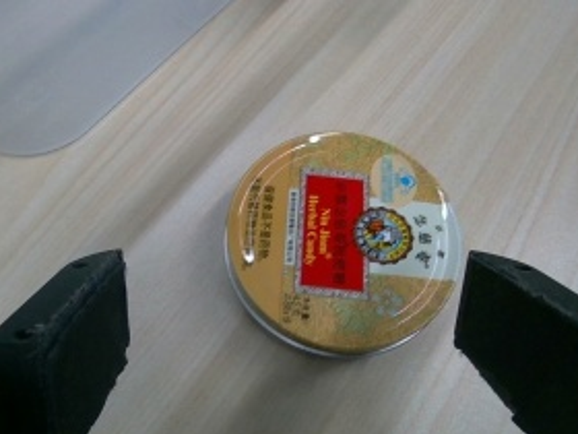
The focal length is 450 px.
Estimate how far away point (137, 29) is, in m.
0.190
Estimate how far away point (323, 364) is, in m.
0.143
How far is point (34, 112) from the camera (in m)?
0.172
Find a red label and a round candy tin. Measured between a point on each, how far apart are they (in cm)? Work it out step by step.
Red label: pixel (335, 203), depth ≈ 13.6 cm
Round candy tin: pixel (343, 232), depth ≈ 13.3 cm
Gap in the image plane ≈ 0.9 cm
Depth gap = 13.6 - 13.3 = 0.3 cm
Distance = sqrt(gap in the image plane^2 + depth gap^2) = sqrt(0.9^2 + 0.3^2) = 0.9 cm
